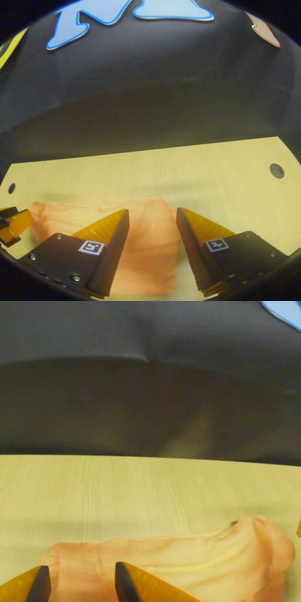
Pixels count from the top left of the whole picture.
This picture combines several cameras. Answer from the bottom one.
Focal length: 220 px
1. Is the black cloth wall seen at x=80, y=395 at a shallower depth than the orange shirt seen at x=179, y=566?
No.
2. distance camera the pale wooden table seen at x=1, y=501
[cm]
About 24.3 cm from the camera.
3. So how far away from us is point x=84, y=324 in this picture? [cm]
Close to 23.3 cm.
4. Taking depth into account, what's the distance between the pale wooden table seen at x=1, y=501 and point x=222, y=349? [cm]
~43.2 cm
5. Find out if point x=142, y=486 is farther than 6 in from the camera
Yes.
